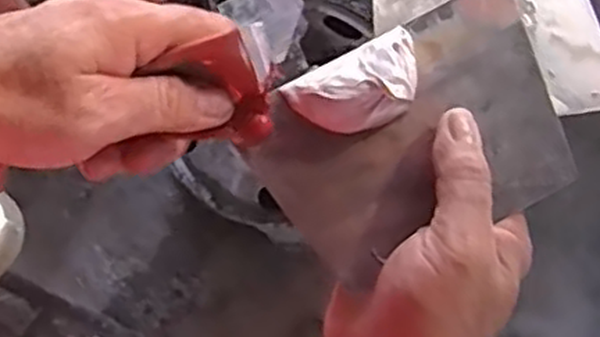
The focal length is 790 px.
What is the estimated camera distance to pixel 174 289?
4.915ft

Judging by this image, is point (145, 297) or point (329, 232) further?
point (145, 297)

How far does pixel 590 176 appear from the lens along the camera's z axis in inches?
62.86

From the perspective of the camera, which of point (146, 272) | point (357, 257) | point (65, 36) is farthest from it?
point (146, 272)

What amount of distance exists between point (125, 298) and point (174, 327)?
110mm

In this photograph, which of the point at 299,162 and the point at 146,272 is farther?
the point at 146,272

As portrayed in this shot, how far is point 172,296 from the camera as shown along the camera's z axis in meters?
1.49

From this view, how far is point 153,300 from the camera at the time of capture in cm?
149.8

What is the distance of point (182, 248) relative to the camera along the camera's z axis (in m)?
1.53

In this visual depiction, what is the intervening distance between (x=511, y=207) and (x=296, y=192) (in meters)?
0.10

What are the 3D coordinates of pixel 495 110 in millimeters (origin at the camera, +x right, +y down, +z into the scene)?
(88, -26, 353)

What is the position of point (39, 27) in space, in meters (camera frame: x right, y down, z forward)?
(-0.101, -0.055, 0.314)

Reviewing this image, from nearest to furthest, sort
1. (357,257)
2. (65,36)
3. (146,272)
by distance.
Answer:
(65,36), (357,257), (146,272)

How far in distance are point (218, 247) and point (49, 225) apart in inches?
14.75

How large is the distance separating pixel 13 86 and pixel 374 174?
151 mm

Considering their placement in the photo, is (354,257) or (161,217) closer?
(354,257)

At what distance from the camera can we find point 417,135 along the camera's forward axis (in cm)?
35.2

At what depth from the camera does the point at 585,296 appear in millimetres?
1501

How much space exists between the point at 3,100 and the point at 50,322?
2.732 feet

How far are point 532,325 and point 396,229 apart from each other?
1241 millimetres

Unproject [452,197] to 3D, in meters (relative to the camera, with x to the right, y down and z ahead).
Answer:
(0.062, 0.012, 0.324)

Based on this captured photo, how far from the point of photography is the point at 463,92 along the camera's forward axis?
354mm

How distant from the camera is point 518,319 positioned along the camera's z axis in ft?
4.92
